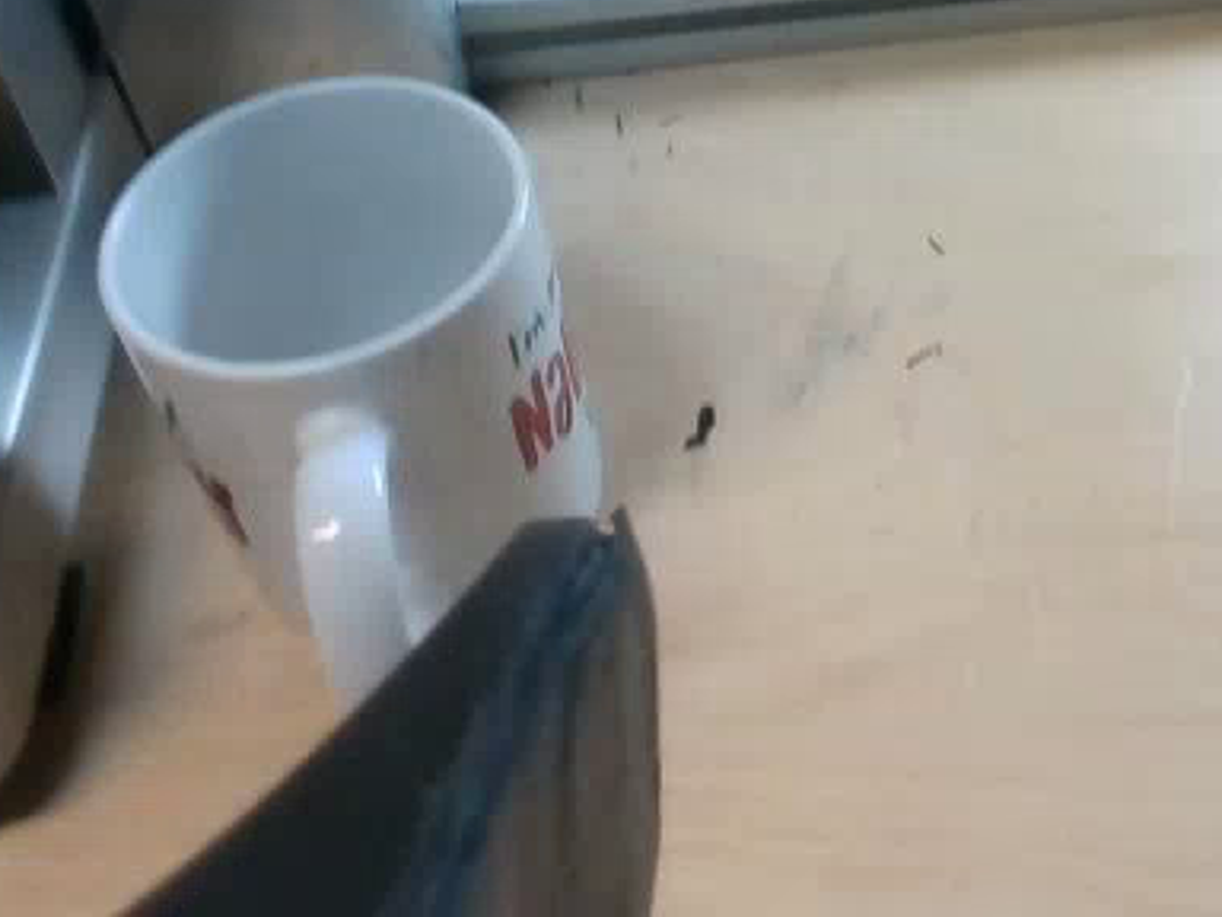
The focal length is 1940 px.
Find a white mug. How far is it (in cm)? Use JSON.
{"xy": [329, 278], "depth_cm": 43.2}
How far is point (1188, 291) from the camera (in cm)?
48.0
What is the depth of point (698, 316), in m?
0.48
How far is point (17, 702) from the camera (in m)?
0.38
